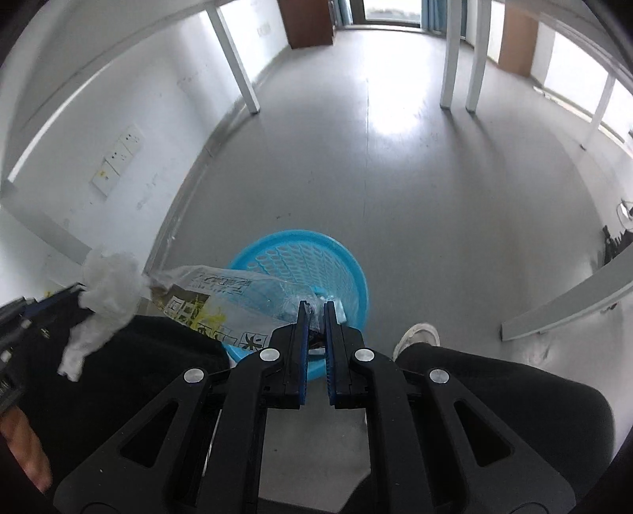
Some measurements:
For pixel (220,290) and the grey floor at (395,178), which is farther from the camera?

grey floor at (395,178)

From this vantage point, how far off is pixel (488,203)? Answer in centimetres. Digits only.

66.7

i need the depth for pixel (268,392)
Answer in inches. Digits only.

2.6

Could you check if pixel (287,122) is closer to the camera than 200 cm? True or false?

true

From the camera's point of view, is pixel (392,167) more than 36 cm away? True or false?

true

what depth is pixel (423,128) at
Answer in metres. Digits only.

0.877

